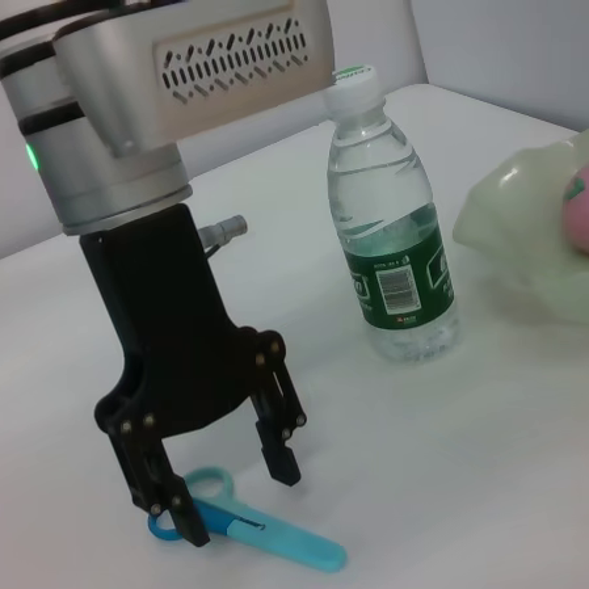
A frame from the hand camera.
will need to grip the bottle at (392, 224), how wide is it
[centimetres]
5.9 centimetres wide.
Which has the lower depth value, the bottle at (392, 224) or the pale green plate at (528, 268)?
The bottle sits closer.
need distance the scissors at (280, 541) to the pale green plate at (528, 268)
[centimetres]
Looks like 25.4 centimetres.
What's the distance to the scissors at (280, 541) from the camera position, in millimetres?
I'd say 401 millimetres.
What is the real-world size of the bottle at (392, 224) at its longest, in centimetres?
Probably 17.9 centimetres.
